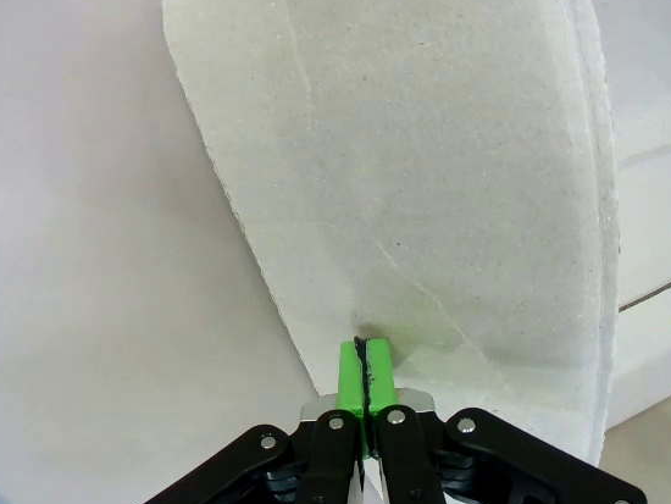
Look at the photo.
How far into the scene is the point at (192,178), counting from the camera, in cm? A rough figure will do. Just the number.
18
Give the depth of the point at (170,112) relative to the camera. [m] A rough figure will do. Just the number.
0.16
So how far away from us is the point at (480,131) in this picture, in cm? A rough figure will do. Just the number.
10
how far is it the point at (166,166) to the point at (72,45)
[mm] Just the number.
69
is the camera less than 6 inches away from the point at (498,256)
Yes
